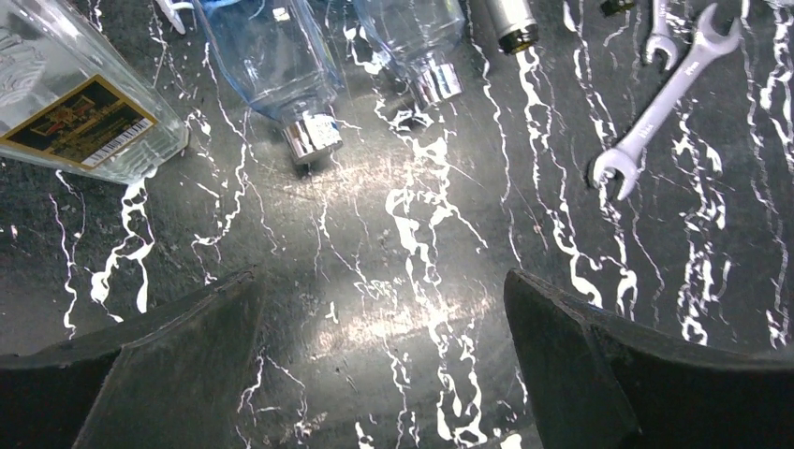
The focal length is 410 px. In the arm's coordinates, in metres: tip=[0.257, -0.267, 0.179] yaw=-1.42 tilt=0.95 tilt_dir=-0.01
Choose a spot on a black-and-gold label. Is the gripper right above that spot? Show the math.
Black-and-gold label: pixel (83, 128)
Spot straight below the gripper: (340, 264)
Error right in the image ≈ -0.126 m
Error up in the image ≈ 0.065 m
Image right, in the arm's axes = (cos(yaw), sin(yaw)) = (cos(-1.42), sin(-1.42)) = (0.150, -0.989)
Image up, in the arm's axes = (-sin(yaw), cos(yaw)) = (0.989, 0.150)
Move = error right · image right + error up · image up = -0.126 · (0.150, -0.989) + 0.065 · (0.989, 0.150) = (0.045, 0.134) m
Goal = tip + move = (0.257, -0.267) + (0.045, 0.134) = (0.302, -0.133) m
Distance to move = √(0.045² + 0.134²) = 0.141 m
Lined up (within 0.02 m)? 0.141 ≥ 0.02, so no
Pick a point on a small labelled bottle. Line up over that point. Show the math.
Small labelled bottle: pixel (273, 60)
Spot straight below the gripper: (340, 264)
Error right in the image ≈ -0.046 m
Error up in the image ≈ 0.117 m
Image right, in the arm's axes = (cos(yaw), sin(yaw)) = (cos(-1.42), sin(-1.42)) = (0.150, -0.989)
Image up, in the arm's axes = (-sin(yaw), cos(yaw)) = (0.989, 0.150)
Move = error right · image right + error up · image up = -0.046 · (0.150, -0.989) + 0.117 · (0.989, 0.150) = (0.109, 0.063) m
Goal = tip + move = (0.257, -0.267) + (0.109, 0.063) = (0.366, -0.204) m
Distance to move = √(0.109² + 0.063²) = 0.126 m
Lined up before moving (within 0.02 m)? 0.126 ≥ 0.02, so no
